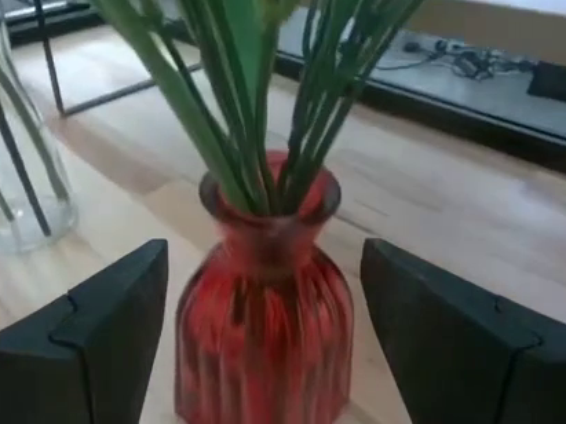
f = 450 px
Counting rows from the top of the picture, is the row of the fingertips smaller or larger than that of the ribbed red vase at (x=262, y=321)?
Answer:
smaller
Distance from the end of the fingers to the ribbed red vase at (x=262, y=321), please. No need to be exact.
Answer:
approx. 3 cm
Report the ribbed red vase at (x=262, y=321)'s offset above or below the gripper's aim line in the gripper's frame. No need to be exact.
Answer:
3 cm down
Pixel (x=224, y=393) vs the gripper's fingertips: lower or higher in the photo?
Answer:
lower
